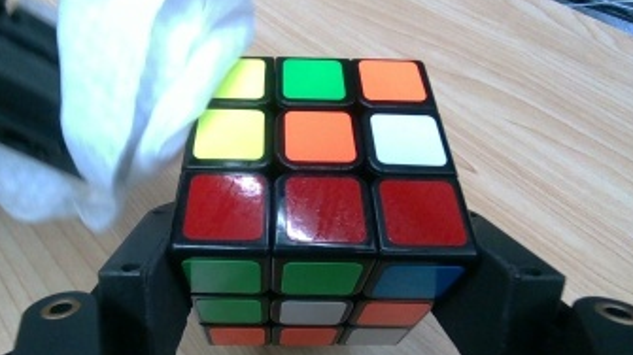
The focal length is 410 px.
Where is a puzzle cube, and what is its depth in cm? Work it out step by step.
Location: (322, 240)
Edges: (176, 202), (463, 202)
Size in pixels = 463 − 176 = 287 px
Physical size ≈ 5.0 cm
Distance = focal length × physical size / size in pixels = 410 × 5.0 / 287 = 7.1 cm
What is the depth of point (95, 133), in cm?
8.4
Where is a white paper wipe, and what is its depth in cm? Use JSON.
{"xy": [152, 40], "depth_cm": 8.3}
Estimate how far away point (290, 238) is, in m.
0.07
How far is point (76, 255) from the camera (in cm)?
16.5
